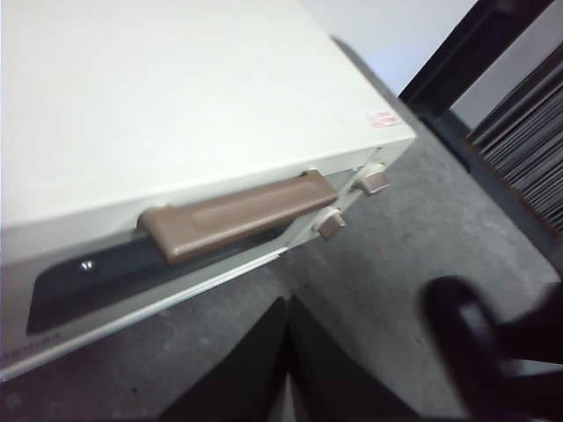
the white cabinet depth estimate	205 mm.
